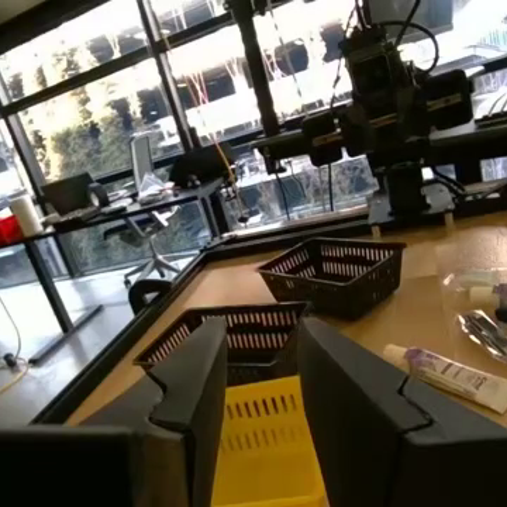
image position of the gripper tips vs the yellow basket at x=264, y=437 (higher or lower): higher
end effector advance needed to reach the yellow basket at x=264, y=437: 7 inches
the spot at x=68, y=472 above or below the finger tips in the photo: below
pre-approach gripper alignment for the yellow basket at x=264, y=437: right by 1 inch, then down by 8 inches
